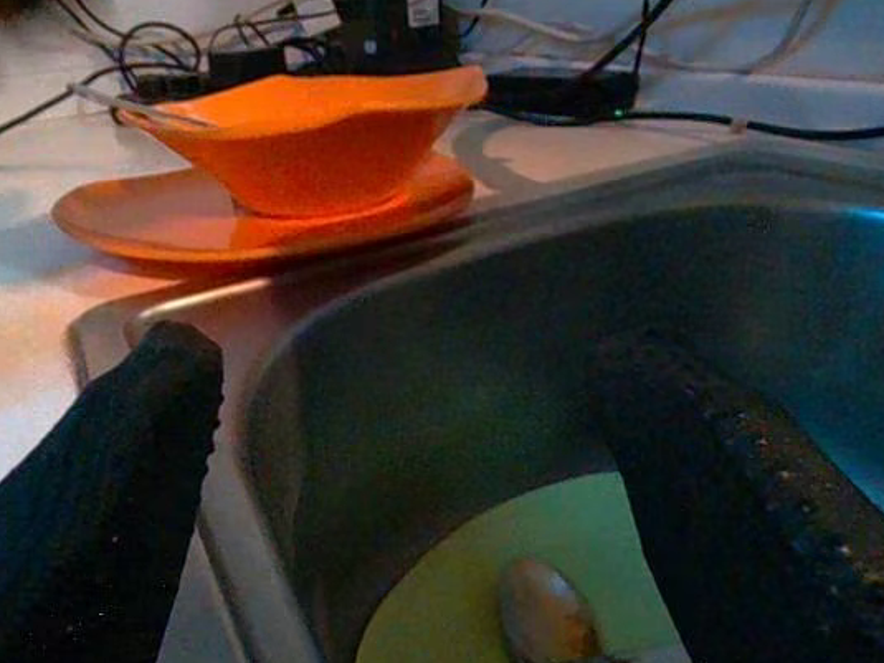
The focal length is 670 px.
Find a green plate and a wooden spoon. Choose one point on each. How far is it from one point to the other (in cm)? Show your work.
Green plate: at (460, 610), depth: about 31.7 cm
Wooden spoon: at (552, 610), depth: about 30.4 cm
Offset across the image: about 4.1 cm
Depth offset = 31.7 - 30.4 = 1.3 cm
Total distance = sqrt(offset across the image^2 + depth offset^2) = sqrt(4.1^2 + 1.3^2) = 4.3 cm
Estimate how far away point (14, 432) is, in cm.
21.9
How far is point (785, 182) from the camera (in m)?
0.349
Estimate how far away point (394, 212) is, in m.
0.339
